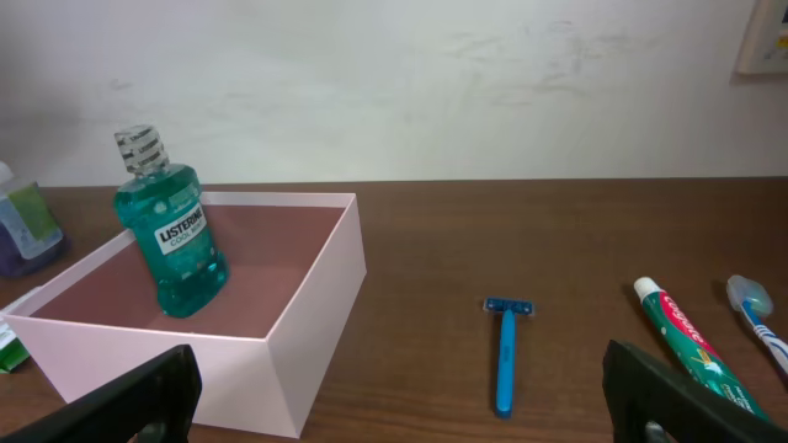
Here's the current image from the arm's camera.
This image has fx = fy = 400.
### Laying a cloth over one half of the frame, right or left, which half leaves the teal bottle at (156, 201) uncovered?
Options: left | right
right

### To shove the teal bottle at (156, 201) toward the middle of the image, which side of it do you press on, right or left?
Options: right | left
left

